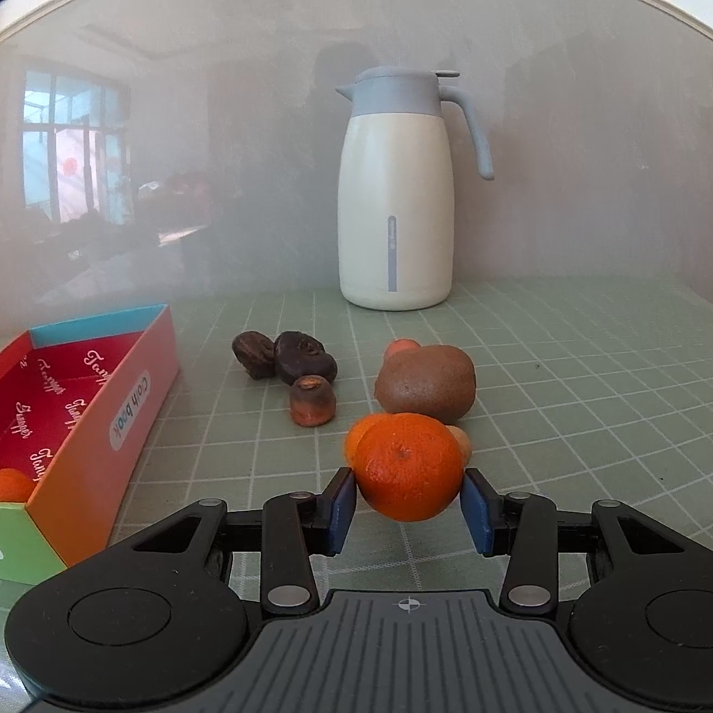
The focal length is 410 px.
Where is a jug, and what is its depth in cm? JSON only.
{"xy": [394, 220], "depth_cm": 38.3}
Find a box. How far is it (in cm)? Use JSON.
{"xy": [136, 384], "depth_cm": 21.7}
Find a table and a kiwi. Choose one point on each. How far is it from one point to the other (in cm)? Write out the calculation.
Table: at (602, 395), depth ≈ 28.5 cm
Kiwi: at (426, 387), depth ≈ 23.1 cm
Gap in the image plane ≈ 13.5 cm
Depth gap = 28.5 - 23.1 = 5.4 cm
Straight-line distance = √(gap in the image plane² + depth gap²) = √(13.5² + 5.4²) = 14.5 cm
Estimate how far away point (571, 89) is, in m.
0.452
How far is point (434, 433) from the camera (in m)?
0.134
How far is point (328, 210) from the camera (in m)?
0.487
